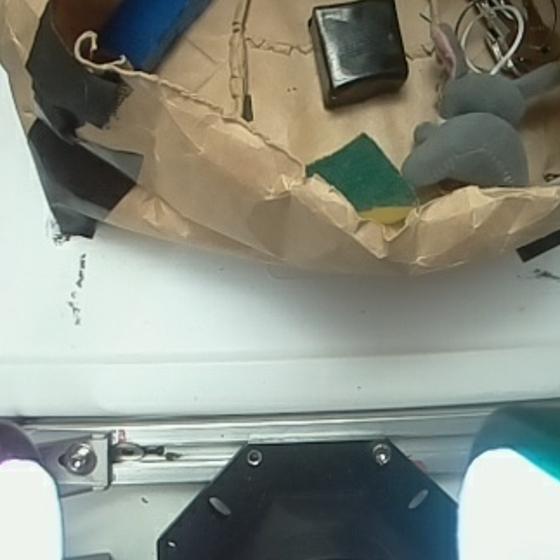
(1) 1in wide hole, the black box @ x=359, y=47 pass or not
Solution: No
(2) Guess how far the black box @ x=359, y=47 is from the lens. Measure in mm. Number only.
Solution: 283
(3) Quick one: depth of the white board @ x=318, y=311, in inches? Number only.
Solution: 11.4
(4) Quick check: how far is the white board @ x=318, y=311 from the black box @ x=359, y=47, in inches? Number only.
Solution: 5.2
